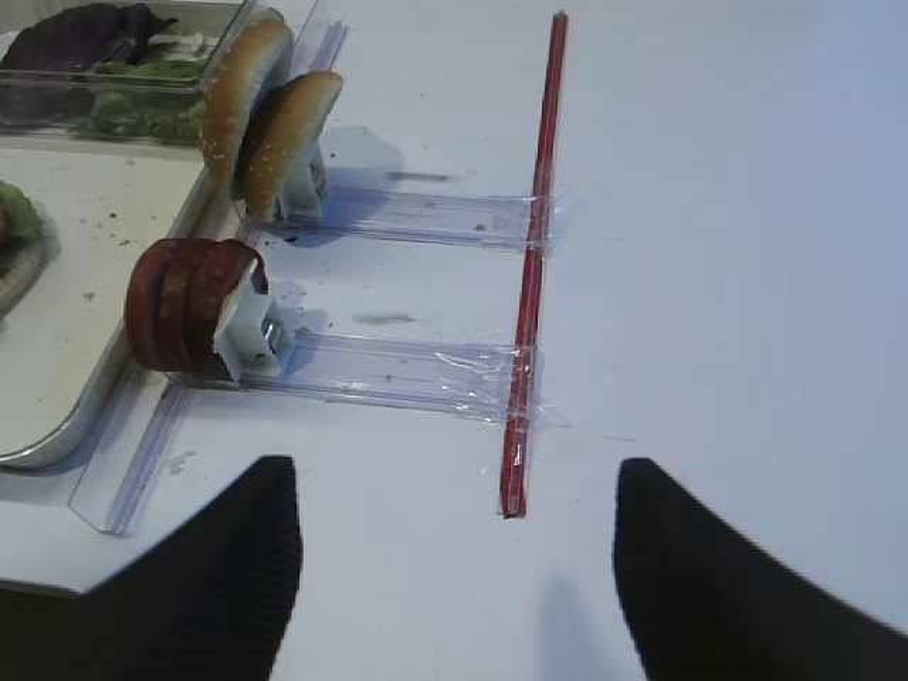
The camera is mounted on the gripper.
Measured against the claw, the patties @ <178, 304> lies left.
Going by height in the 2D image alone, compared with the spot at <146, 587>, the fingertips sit higher.
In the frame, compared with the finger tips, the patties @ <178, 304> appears higher.
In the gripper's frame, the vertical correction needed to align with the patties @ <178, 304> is 1.2in down.
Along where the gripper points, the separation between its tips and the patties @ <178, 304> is 7.2in.
